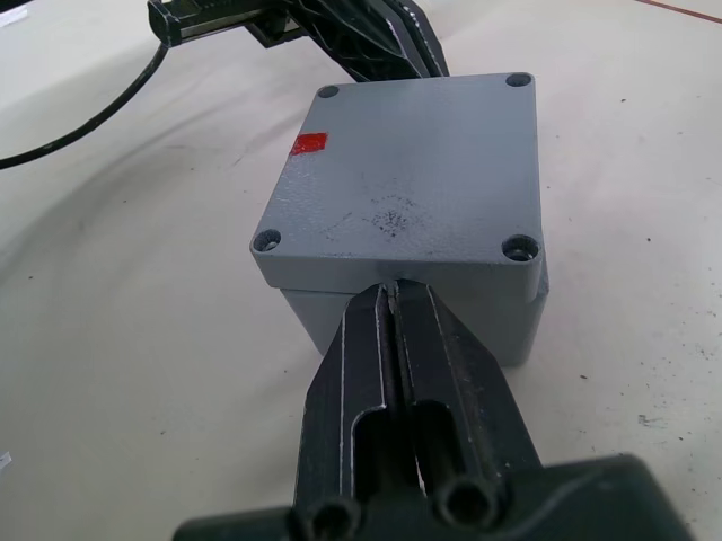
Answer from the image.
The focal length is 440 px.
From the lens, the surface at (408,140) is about 12.2 centimeters away.
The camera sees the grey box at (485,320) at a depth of 11.1 centimeters.
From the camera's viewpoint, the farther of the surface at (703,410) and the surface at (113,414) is the surface at (113,414).
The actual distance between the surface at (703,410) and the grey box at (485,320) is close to 7.3 centimeters.
